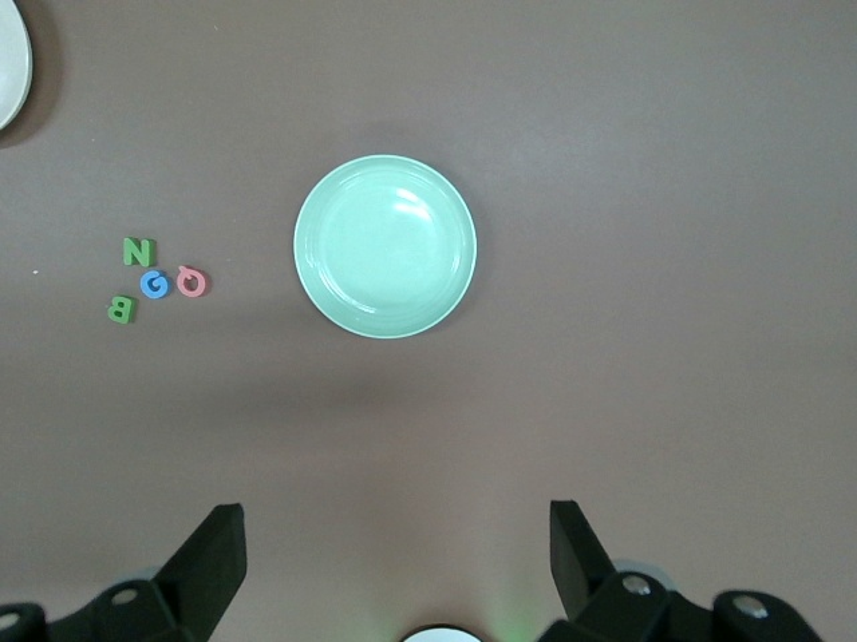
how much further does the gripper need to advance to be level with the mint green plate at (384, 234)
433 millimeters
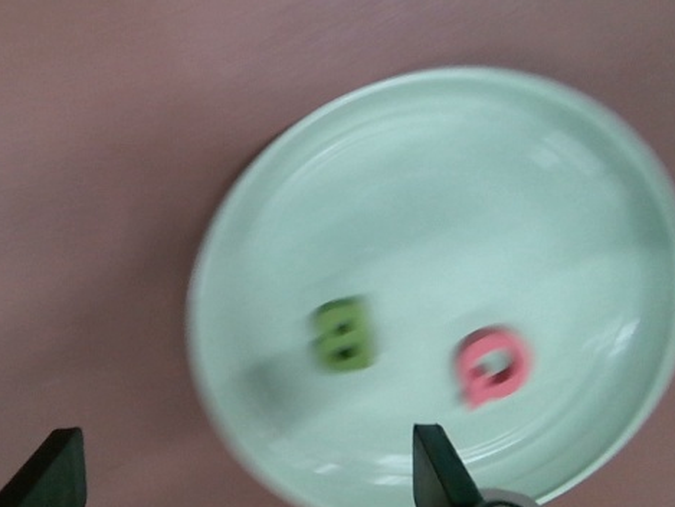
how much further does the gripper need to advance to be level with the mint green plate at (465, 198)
76 millimeters
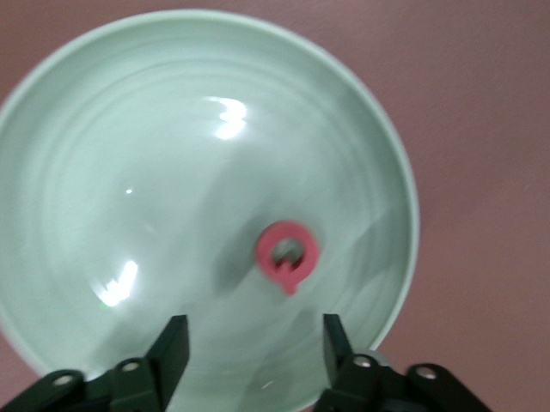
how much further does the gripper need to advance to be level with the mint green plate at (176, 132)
9 millimeters
